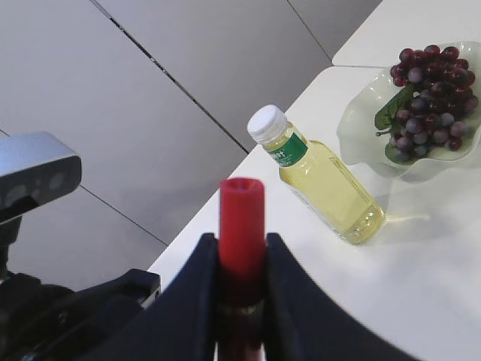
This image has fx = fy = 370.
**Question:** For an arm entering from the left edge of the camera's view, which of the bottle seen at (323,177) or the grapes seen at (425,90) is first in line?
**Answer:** The bottle.

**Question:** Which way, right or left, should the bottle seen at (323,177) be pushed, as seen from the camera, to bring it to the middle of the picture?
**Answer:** Left.

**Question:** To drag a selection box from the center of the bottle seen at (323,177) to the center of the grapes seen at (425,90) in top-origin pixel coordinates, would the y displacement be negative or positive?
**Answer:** Negative.

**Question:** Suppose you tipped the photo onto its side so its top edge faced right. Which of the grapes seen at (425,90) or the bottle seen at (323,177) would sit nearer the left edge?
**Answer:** The bottle.

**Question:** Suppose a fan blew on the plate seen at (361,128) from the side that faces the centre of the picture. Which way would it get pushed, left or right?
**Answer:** Right.

